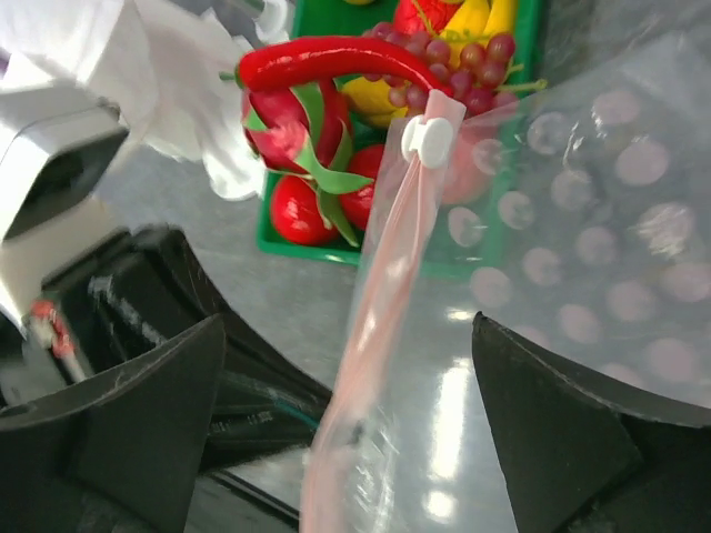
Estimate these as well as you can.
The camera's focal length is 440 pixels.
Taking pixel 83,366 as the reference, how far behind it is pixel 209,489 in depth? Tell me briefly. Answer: It's 0.384 m farther away.
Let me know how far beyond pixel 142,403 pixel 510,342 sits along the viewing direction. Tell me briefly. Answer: by 0.026 m
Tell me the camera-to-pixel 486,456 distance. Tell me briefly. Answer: Its depth is about 0.345 m.
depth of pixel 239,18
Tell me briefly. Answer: Close to 0.604 m.
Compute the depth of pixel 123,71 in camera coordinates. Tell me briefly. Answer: It's roughly 0.278 m from the lens.
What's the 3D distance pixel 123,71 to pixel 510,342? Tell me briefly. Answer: Approximately 0.290 m.
